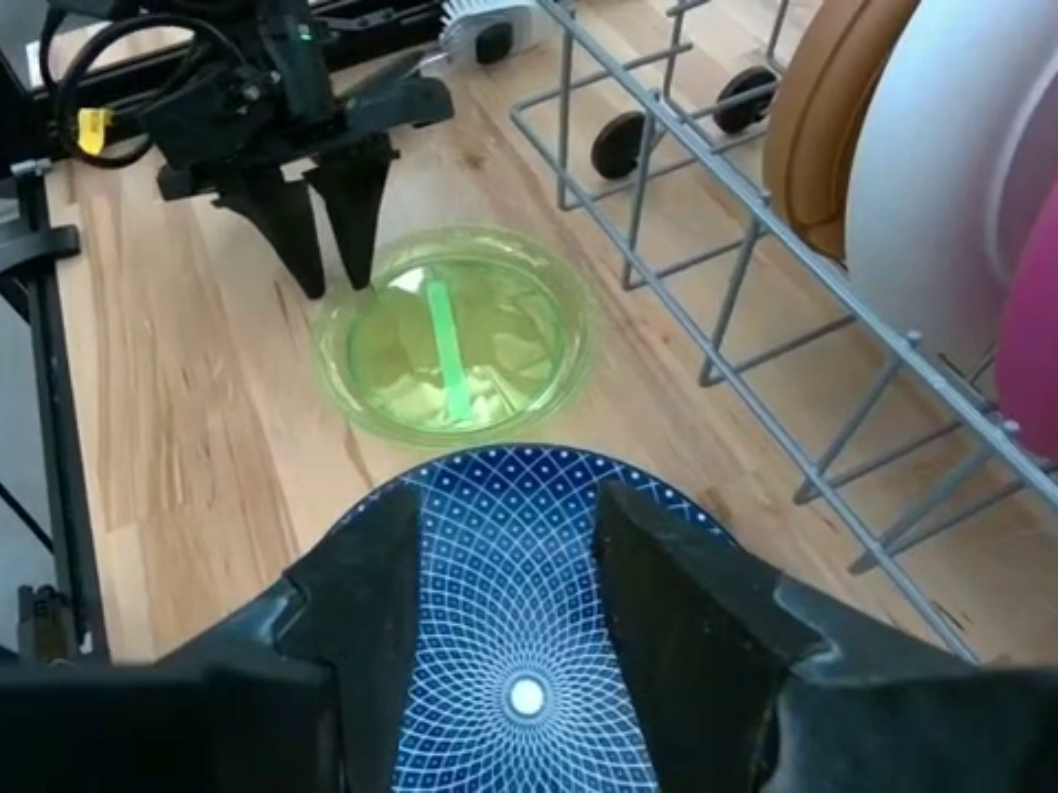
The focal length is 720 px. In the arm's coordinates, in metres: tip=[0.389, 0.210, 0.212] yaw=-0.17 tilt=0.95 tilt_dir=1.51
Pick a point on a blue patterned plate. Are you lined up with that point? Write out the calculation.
Blue patterned plate: at (519, 717)
Going straight down, the gripper lands at: (557, 726)
Error right in the image ≈ -0.015 m
Error up in the image ≈ 0.005 m
Image right, in the arm's axes = (cos(yaw), sin(yaw)) = (cos(-0.17), sin(-0.17)) = (0.986, -0.169)
Image up, in the arm's axes = (-sin(yaw), cos(yaw)) = (0.169, 0.986)
Move = error right × image right + error up × image up = -0.015 × (0.986, -0.169) + 0.005 × (0.169, 0.986) = (-0.014, 0.007) m
Target = tip + move = (0.389, 0.210) + (-0.014, 0.007) = (0.375, 0.217) m
Length of the move = √((-0.014)² + 0.007²) = 0.016 m
Lined up (within 0.02 m)? 0.016 < 0.02, so yes
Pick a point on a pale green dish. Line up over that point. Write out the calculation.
Pale green dish: at (455, 344)
Going straight down, the gripper lands at: (557, 726)
Error right in the image ≈ -0.041 m
Error up in the image ≈ 0.199 m
Image right, in the arm's axes = (cos(yaw), sin(yaw)) = (cos(-0.17), sin(-0.17)) = (0.986, -0.169)
Image up, in the arm's axes = (-sin(yaw), cos(yaw)) = (0.169, 0.986)
Move = error right × image right + error up × image up = -0.041 × (0.986, -0.169) + 0.199 × (0.169, 0.986) = (-0.007, 0.203) m
Target = tip + move = (0.389, 0.210) + (-0.007, 0.203) = (0.382, 0.413) m
Length of the move = √((-0.007)² + 0.203²) = 0.203 m
Lined up before the move (within 0.02 m)? 0.203 ≥ 0.02, so no
